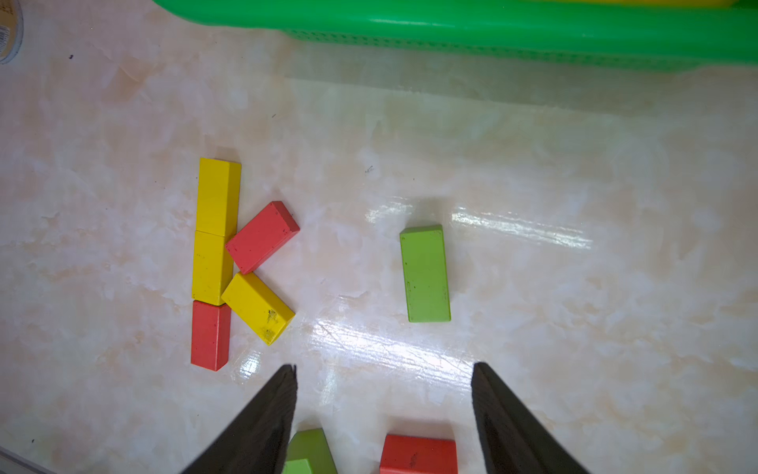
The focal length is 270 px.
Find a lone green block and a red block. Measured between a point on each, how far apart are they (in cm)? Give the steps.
Lone green block: at (426, 274), depth ≈ 18.7 cm
Red block: at (209, 334), depth ≈ 24.8 cm
Offset in the image plane ≈ 20.2 cm
Depth offset = 24.8 - 18.7 = 6.1 cm
Total distance = sqrt(offset in the image plane^2 + depth offset^2) = sqrt(20.2^2 + 6.1^2) = 21.1 cm
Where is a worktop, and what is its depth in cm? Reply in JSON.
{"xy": [574, 287], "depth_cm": 19.8}
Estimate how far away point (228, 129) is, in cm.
24.0
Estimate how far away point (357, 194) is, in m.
0.222
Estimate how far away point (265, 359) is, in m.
0.255
